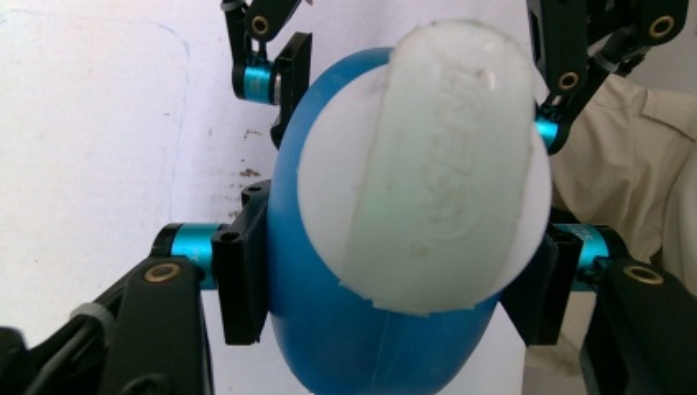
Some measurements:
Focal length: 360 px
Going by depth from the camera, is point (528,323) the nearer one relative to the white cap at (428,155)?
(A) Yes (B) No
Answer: (B) No
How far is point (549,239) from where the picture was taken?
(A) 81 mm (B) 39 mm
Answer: (A) 81 mm
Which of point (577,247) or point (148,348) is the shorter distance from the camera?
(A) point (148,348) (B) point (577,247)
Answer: (A) point (148,348)
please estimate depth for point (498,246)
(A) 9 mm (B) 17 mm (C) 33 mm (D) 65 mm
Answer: (D) 65 mm
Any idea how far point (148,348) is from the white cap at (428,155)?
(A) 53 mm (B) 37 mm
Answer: (A) 53 mm
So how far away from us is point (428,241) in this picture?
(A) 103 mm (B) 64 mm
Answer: (B) 64 mm
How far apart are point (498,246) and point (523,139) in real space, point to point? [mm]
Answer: 19 mm
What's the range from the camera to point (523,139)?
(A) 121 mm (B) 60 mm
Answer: (B) 60 mm
